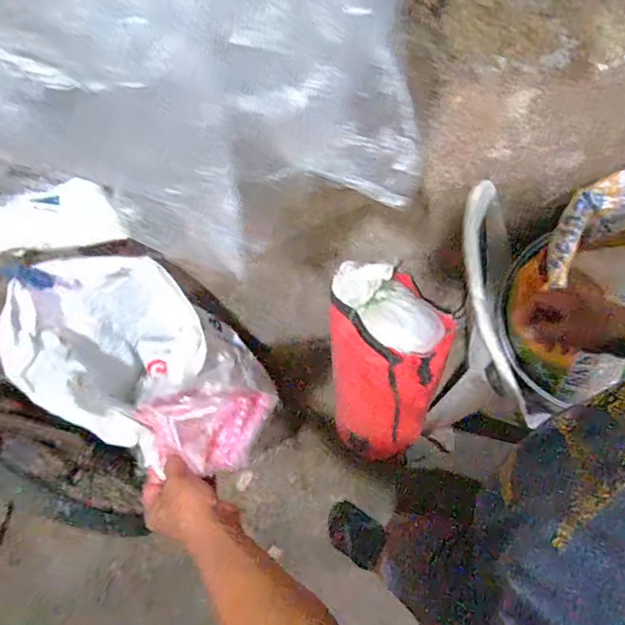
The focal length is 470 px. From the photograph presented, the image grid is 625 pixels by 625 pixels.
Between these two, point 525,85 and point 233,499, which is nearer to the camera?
point 525,85

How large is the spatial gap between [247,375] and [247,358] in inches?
1.64

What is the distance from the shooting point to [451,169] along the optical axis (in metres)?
0.78

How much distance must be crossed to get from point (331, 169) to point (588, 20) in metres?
0.42

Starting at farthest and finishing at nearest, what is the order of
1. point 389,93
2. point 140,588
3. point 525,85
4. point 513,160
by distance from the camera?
point 140,588 → point 513,160 → point 525,85 → point 389,93

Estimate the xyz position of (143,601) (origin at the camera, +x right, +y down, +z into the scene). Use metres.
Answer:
(-0.365, 0.649, 1.063)

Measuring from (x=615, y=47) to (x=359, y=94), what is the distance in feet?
1.48

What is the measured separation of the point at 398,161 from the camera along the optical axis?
400mm

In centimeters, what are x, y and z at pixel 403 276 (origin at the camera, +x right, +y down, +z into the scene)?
(20.7, -7.4, 101.7)

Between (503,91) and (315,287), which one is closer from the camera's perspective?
(503,91)

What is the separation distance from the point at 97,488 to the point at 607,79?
49.32 inches

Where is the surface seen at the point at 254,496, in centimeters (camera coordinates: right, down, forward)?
(-15.5, 53.3, 134.3)

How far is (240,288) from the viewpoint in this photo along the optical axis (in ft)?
3.61

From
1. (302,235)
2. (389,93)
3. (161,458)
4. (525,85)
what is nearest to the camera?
(389,93)

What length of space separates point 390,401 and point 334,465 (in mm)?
447

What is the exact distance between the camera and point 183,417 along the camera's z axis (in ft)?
1.61

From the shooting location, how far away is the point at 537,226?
2.893ft

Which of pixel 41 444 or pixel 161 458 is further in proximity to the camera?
pixel 41 444

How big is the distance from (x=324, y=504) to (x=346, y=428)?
0.35 meters

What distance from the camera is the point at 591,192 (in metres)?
0.66

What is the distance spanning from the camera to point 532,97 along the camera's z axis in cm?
64.8

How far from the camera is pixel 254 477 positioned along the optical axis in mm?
1360

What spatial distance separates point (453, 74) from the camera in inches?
24.17
